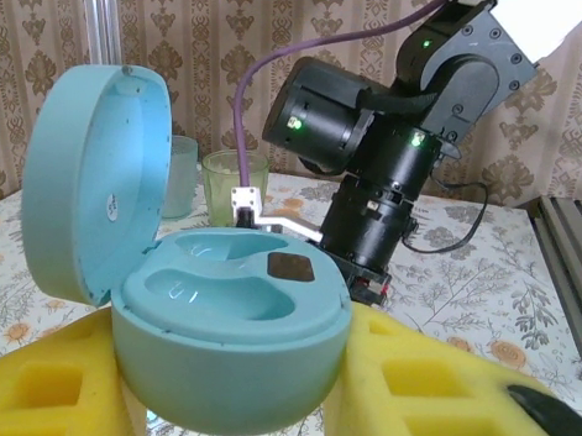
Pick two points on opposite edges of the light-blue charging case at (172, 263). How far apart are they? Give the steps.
Actual span ≈ 6.1 cm
Endpoints: (38, 119), (310, 411)
Apparent span = sqrt((310 - 38)^2 + (411 - 119)^2) = 399 px
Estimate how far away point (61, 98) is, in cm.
7.3
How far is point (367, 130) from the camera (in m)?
0.353
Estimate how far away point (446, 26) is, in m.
0.323
